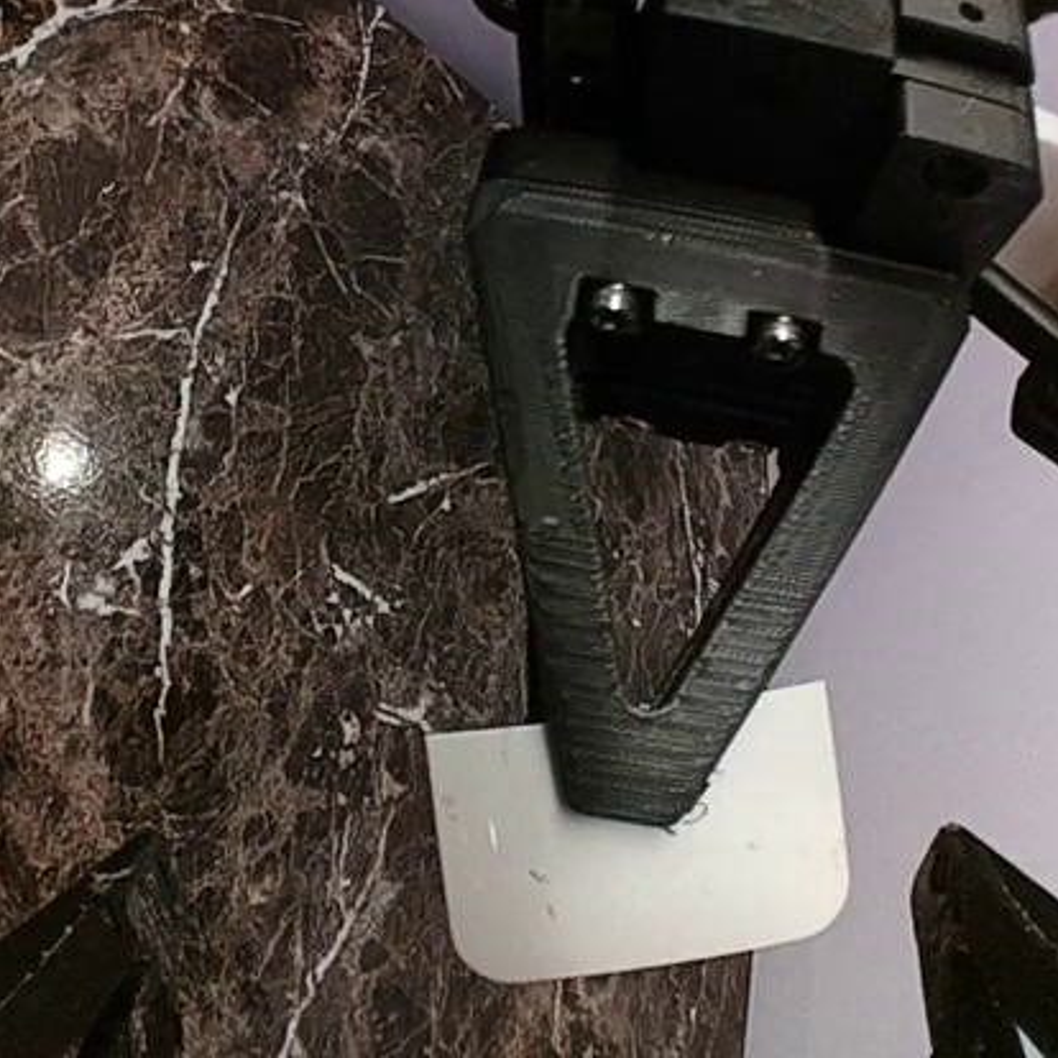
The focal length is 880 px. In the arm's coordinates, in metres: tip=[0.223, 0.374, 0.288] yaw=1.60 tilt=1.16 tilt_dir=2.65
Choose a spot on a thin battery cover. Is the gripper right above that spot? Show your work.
Thin battery cover: pixel (775, 857)
Spot straight below the gripper: (484, 888)
Offset right in the picture ≈ 0.025 m
Offset up in the picture ≈ 0.003 m
Picture right, in the arm's axes = (cos(yaw), sin(yaw)) = (cos(1.60), sin(1.60)) = (-0.029, 1.000)
Picture up, in the arm's axes = (-sin(yaw), cos(yaw)) = (-1.000, -0.029)
Move = offset right × picture right + offset up × picture up = 0.025 × (-0.029, 1.000) + 0.003 × (-1.000, -0.029) = (-0.004, 0.025) m
Goal = tip + move = (0.223, 0.374) + (-0.004, 0.025) = (0.219, 0.399) m
Length of the move = √((-0.004)² + 0.025²) = 0.025 m
Lined up (within 0.02 m)? 0.025 ≥ 0.02, so no
